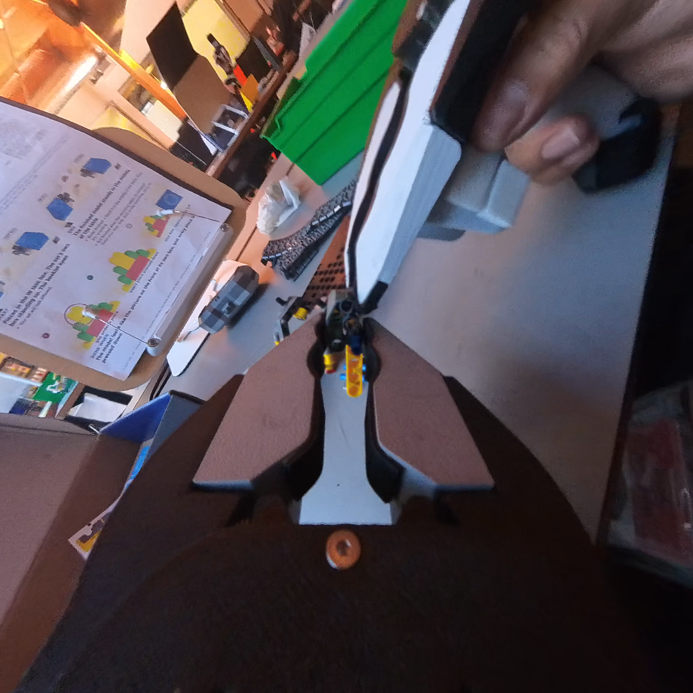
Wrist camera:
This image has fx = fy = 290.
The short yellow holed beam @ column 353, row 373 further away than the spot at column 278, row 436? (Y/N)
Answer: Y.
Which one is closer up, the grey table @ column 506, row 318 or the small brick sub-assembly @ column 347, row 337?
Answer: The small brick sub-assembly.
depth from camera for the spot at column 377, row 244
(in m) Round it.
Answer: 0.11 m.
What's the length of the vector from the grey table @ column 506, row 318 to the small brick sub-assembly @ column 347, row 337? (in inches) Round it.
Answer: 4 in.
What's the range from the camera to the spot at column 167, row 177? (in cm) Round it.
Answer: 43 cm.
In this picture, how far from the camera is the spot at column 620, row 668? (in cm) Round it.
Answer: 4 cm.
